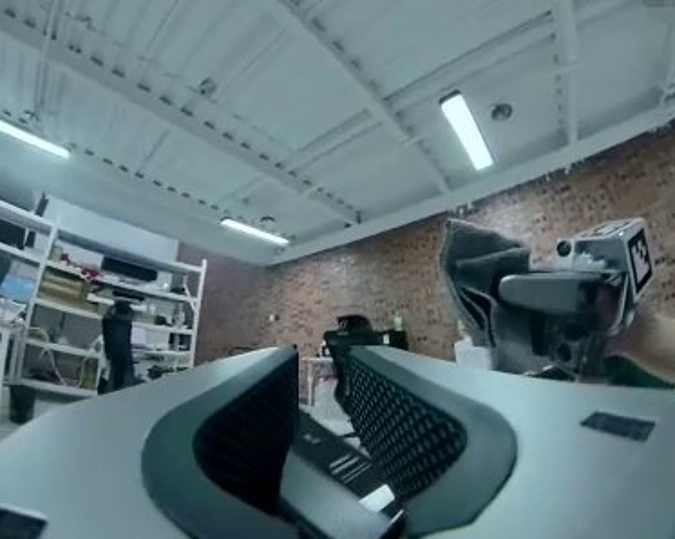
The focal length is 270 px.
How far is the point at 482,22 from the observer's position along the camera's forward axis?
58.12 inches

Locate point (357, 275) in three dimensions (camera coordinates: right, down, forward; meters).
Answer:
(0.315, 0.105, 4.366)

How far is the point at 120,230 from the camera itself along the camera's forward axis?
4176 mm

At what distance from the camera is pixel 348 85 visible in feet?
6.515

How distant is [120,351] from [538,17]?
4.411 m

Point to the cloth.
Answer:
[484, 274]

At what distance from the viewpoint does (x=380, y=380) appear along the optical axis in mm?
90

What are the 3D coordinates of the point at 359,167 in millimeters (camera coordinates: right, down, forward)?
(292, -1329, 3383)

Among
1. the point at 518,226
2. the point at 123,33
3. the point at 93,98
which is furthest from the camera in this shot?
the point at 518,226

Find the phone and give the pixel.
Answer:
[339, 496]

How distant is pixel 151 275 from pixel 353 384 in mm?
4411

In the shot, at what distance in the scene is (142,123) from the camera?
92.58 inches

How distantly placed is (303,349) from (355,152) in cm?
329.5

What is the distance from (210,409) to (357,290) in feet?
13.995

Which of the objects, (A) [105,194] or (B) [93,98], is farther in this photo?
(A) [105,194]

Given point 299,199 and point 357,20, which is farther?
point 299,199

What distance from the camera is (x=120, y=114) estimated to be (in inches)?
85.08

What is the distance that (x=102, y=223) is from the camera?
154.22 inches

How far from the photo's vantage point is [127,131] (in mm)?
2410
